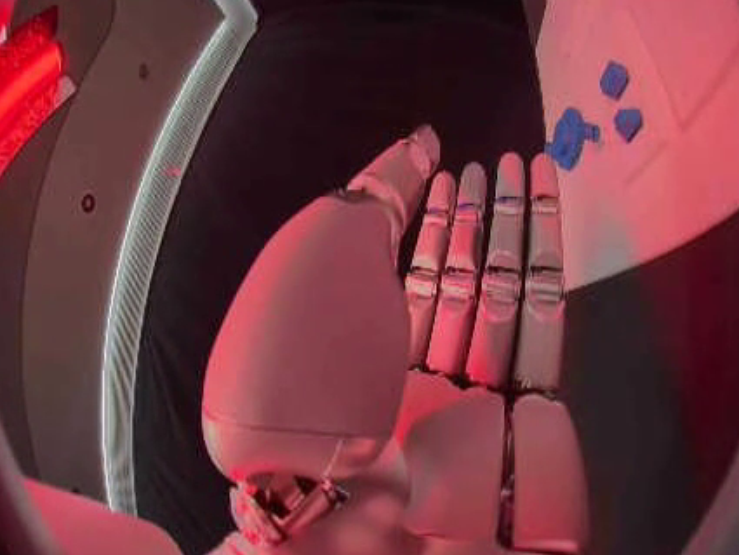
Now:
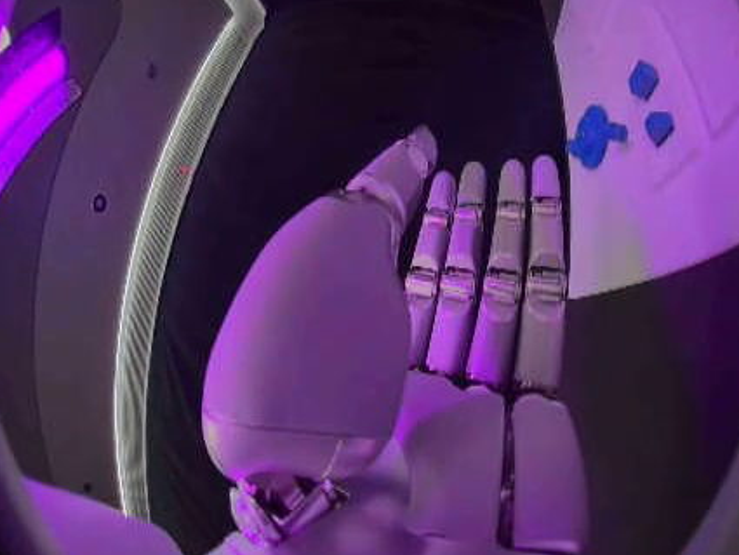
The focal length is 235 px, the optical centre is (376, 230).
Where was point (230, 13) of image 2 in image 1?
[222, 16]
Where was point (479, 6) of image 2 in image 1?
[467, 14]
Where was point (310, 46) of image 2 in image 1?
[301, 51]
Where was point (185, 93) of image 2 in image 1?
[176, 94]
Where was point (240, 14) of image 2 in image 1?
[233, 18]
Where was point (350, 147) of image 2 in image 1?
[338, 151]
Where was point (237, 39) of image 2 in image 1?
[228, 42]
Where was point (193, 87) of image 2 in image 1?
[184, 89]
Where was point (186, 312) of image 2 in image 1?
[174, 314]
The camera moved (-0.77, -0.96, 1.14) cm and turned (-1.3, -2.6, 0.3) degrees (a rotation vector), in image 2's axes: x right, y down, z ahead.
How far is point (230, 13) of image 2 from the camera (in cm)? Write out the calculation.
In image 1: (222, 16)
Lens distortion: too large to triangulate
Depth ≈ 116.0 cm
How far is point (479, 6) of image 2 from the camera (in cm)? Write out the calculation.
In image 1: (467, 14)
Lens distortion: too large to triangulate
Depth ≈ 89.9 cm
